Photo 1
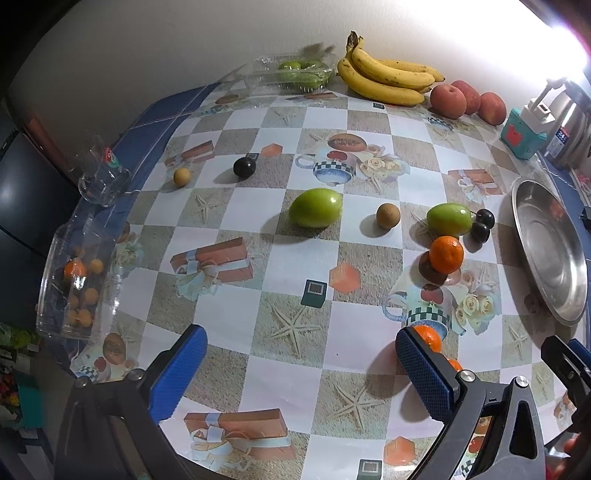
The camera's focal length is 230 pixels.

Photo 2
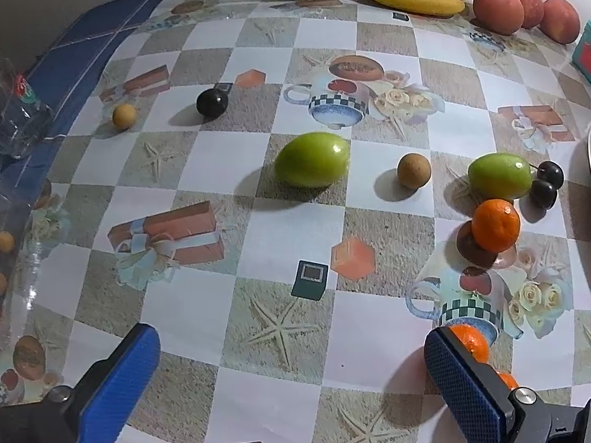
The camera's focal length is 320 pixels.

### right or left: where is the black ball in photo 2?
right

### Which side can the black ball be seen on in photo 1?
right

